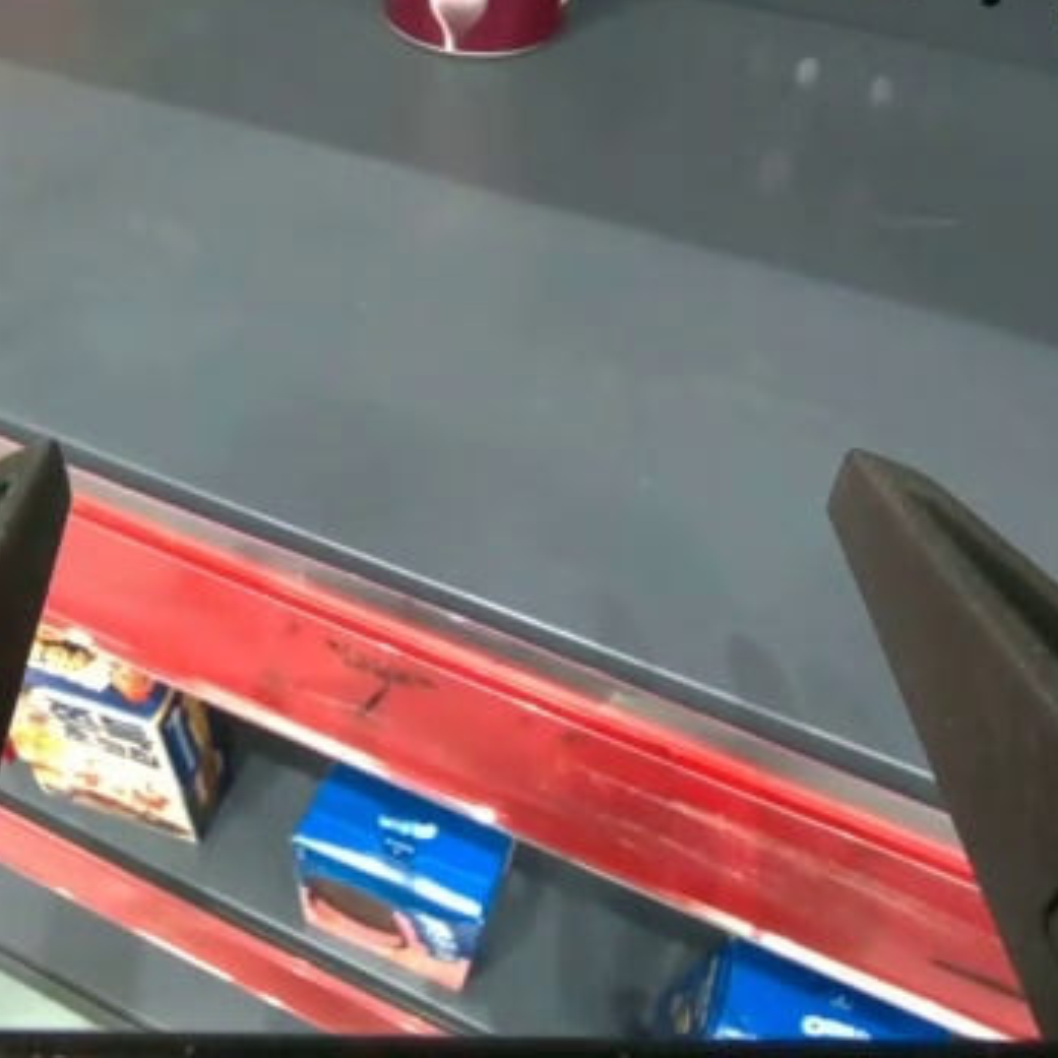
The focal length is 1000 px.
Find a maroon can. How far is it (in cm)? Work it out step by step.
Pixel: (474, 7)
Opposite edges: (385, 9), (562, 9)
Apparent size = 562 - 385 = 177 px
True size ~ 7.4 cm
Distance from the camera = focal length * true size / apparent size = 1000 * 7.4 / 177 = 41.8 cm
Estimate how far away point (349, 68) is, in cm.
38.5
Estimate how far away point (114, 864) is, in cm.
69.5
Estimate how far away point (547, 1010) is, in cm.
65.1
